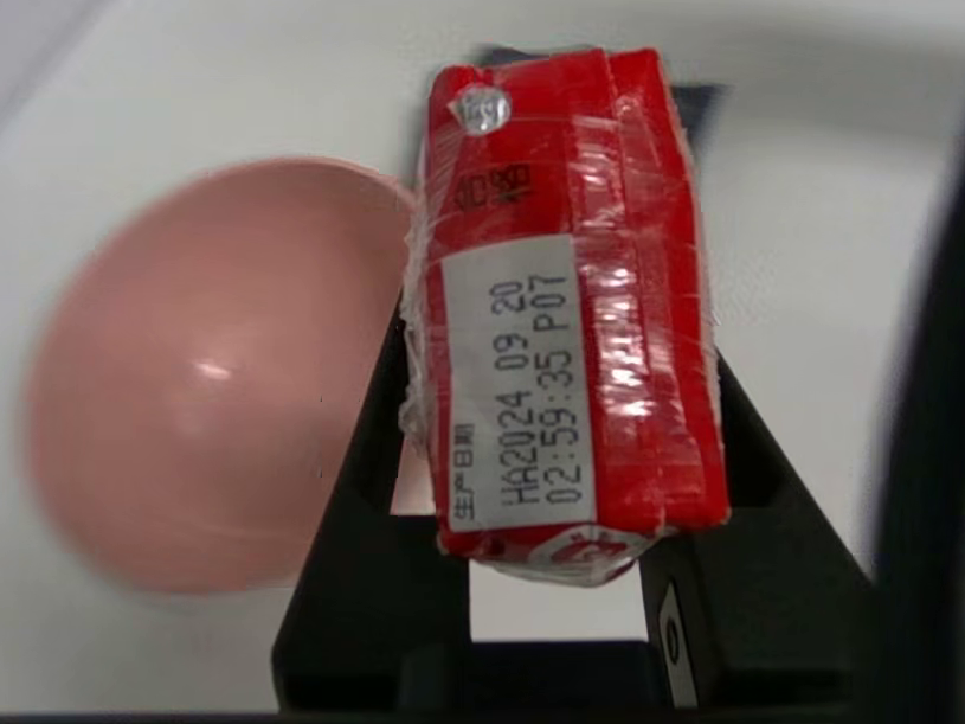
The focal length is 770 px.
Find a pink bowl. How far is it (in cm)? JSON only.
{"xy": [203, 364], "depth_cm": 30.7}
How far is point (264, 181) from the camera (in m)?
0.281
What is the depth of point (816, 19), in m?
0.347
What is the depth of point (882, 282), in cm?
28.3
